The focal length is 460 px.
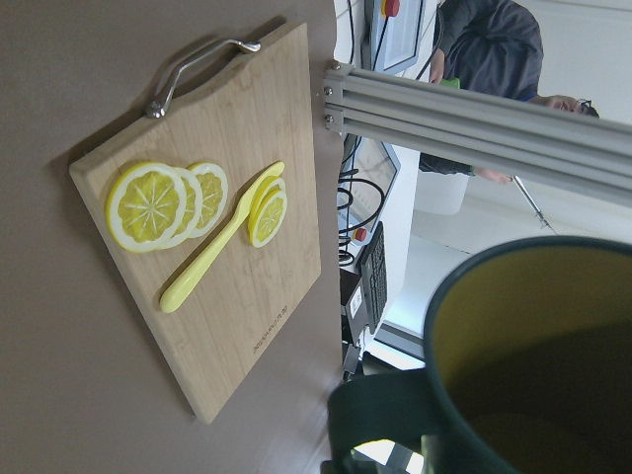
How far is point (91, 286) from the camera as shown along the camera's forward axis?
30.4cm

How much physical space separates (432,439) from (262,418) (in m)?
0.581

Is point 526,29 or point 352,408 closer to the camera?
point 352,408

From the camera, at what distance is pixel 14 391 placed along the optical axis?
277 mm

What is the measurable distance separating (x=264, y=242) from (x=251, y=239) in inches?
1.09

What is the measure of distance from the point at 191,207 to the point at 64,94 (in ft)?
0.354

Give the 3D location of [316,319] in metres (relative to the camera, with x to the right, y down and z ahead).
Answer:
(0.000, 0.124, 0.715)

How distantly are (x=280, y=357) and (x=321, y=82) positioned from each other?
1.217ft

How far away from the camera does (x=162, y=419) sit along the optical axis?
0.430 m

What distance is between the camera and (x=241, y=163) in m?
0.377

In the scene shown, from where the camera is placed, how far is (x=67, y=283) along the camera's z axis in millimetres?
287

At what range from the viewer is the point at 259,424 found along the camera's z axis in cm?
65.2

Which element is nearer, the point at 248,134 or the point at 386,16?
the point at 248,134

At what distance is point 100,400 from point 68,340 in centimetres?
7.2

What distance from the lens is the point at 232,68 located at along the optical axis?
34.1 centimetres

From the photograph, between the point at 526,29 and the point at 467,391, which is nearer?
the point at 467,391

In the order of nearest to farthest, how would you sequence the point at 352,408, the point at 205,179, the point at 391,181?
the point at 352,408 < the point at 205,179 < the point at 391,181

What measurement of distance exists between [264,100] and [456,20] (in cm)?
125.1

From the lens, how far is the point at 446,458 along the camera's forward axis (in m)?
0.117

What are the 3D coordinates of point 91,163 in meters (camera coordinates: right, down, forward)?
(-0.126, -0.043, 0.257)

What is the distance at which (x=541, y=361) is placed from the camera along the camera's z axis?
0.163 meters

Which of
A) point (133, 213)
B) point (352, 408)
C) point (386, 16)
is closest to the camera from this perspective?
point (352, 408)

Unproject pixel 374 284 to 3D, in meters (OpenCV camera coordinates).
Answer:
(0.162, 0.126, 1.279)
